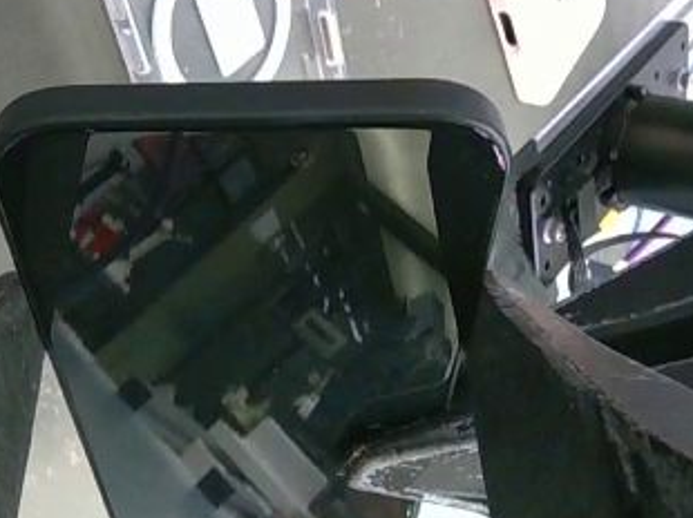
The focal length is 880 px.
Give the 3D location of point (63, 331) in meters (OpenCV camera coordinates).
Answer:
(-0.046, 0.012, 0.140)

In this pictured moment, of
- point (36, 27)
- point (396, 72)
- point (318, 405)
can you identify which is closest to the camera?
point (318, 405)

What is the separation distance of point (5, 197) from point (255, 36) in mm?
157

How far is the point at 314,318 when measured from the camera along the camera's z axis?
144 millimetres

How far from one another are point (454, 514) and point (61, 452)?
0.923ft

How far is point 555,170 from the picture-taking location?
44.2 cm

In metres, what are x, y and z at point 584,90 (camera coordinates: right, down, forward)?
(0.124, -0.089, 0.470)

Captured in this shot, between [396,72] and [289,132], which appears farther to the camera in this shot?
[396,72]

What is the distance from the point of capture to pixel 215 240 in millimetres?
128

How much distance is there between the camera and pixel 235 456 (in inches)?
6.80

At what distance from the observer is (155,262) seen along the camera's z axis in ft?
0.428

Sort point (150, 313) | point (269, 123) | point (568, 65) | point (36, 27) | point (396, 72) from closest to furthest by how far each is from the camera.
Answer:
point (269, 123) → point (150, 313) → point (36, 27) → point (396, 72) → point (568, 65)

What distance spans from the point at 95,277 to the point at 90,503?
0.502 ft

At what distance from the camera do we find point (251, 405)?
0.160 meters

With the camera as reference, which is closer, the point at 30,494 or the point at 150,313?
the point at 150,313

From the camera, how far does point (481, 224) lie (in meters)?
0.129

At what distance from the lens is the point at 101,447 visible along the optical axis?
0.167 metres

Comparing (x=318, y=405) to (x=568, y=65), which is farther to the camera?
(x=568, y=65)

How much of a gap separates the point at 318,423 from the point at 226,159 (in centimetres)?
6.7

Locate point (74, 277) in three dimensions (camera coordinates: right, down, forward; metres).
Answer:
(-0.042, 0.003, 0.131)

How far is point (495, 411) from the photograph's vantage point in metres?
0.133

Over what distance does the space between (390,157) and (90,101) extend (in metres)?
0.041
